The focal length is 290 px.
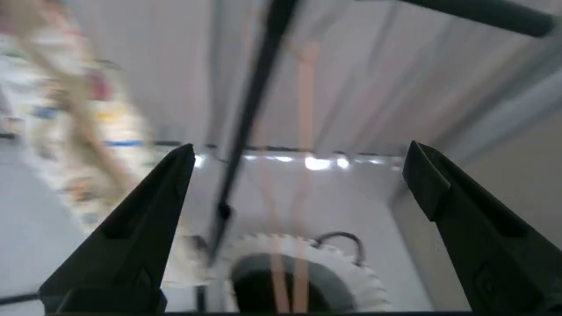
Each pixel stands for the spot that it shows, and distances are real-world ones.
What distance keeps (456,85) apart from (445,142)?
300 mm

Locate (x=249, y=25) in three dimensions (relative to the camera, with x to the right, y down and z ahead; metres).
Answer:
(-0.087, -0.409, 0.885)

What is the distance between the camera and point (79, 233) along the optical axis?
1.03 m

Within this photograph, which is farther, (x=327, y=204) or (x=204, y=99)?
(x=327, y=204)

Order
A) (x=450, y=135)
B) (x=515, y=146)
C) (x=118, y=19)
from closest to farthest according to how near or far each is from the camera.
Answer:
(x=118, y=19), (x=515, y=146), (x=450, y=135)

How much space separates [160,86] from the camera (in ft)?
3.55

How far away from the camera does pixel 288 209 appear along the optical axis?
52.55 inches

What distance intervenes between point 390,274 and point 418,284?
0.15 meters

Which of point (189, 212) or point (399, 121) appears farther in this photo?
point (399, 121)

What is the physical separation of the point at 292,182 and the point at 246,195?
25.5cm

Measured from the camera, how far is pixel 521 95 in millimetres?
1114

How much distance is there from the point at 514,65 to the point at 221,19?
112.5 centimetres

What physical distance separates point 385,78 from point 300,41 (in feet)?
1.36

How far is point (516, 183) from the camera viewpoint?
1.03 meters

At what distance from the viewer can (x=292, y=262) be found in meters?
0.91

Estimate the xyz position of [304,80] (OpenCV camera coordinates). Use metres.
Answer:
(0.103, -0.303, 1.120)

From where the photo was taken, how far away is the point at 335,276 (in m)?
0.90

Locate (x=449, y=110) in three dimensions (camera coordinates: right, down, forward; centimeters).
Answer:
(82.9, -22.9, 137.2)

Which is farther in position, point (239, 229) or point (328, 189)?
point (328, 189)

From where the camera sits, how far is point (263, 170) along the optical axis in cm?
140.9

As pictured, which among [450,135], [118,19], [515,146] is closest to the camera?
[118,19]

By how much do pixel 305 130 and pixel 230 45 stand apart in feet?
1.89

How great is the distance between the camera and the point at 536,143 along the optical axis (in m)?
0.98
